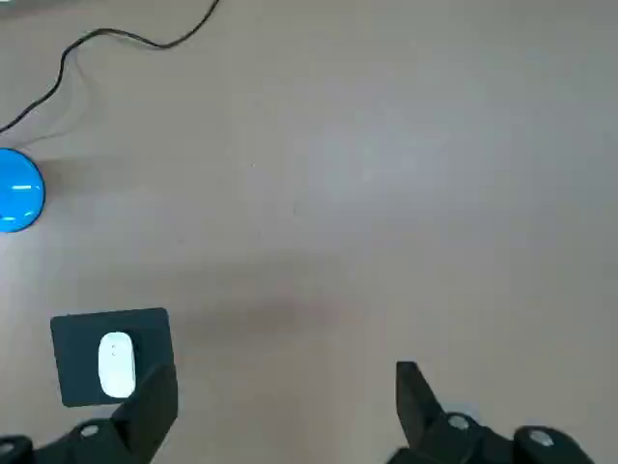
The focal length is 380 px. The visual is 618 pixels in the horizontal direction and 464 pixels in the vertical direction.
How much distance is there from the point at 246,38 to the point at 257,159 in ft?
0.63

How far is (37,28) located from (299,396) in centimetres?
74.4

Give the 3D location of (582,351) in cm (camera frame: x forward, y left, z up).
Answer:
(61.6, -45.2, -19.5)

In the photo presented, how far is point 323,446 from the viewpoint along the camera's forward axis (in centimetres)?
65.0

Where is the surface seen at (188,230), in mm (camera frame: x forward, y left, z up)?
(622, 202, 5)

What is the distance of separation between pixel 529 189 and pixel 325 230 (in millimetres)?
333

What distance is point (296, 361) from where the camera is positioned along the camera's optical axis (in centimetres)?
63.7

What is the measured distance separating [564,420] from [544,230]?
0.33 meters

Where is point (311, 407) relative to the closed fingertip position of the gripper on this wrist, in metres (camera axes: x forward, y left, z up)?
(0.488, -0.010, -0.245)

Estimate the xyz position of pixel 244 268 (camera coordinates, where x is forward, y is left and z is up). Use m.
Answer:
(0.624, 0.109, -0.058)

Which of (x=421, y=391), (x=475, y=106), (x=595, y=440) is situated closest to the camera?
(x=421, y=391)

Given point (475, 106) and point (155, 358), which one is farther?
point (155, 358)

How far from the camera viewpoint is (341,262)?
0.62 m

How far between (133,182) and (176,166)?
0.08 meters

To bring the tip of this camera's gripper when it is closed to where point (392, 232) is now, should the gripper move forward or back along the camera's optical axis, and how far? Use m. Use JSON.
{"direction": "forward", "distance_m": 0.454}

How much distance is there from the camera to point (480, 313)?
617mm

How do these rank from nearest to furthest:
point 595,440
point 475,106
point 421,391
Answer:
point 421,391, point 475,106, point 595,440

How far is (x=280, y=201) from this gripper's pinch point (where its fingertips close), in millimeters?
471

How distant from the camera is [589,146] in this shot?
23.03 inches

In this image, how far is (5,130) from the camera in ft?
2.02

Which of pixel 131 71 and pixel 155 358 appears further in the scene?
pixel 155 358

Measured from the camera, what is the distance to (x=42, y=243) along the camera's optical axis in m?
0.63

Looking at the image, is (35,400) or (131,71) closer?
(131,71)

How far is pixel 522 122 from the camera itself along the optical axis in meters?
0.59

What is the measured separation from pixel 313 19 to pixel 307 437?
0.69 meters

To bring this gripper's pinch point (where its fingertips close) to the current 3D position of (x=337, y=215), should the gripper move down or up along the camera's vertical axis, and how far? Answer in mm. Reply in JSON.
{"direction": "up", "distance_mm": 85}

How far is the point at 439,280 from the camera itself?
2.015 feet
